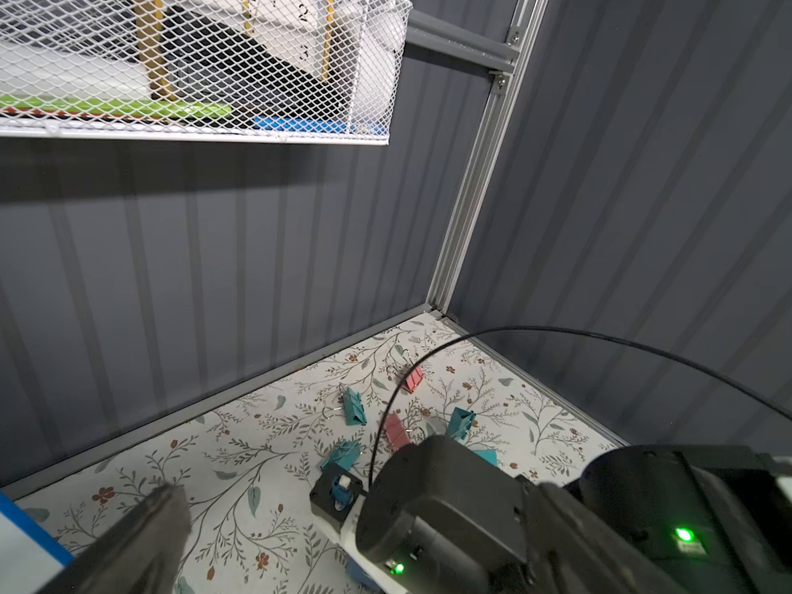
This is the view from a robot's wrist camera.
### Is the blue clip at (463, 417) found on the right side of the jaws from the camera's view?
Yes.

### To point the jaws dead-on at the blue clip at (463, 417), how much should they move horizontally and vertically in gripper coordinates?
6.0 in right and 10.4 in down.

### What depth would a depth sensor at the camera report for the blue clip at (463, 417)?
19.0 in.

